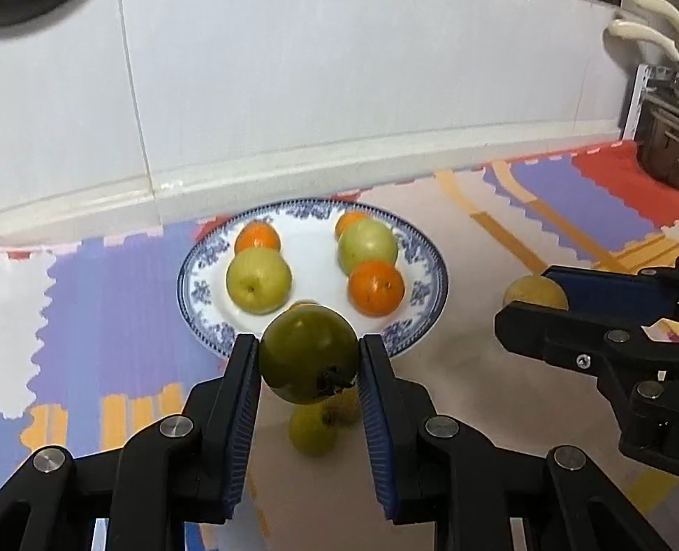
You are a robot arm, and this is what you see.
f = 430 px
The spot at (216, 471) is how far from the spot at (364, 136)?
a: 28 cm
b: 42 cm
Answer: b
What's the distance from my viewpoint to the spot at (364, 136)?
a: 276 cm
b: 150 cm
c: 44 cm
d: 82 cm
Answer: c
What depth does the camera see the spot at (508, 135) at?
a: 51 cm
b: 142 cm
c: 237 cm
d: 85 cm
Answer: a
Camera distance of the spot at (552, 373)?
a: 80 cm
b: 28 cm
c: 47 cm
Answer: b
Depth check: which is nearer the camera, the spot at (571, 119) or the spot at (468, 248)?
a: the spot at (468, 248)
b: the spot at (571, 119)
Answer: a
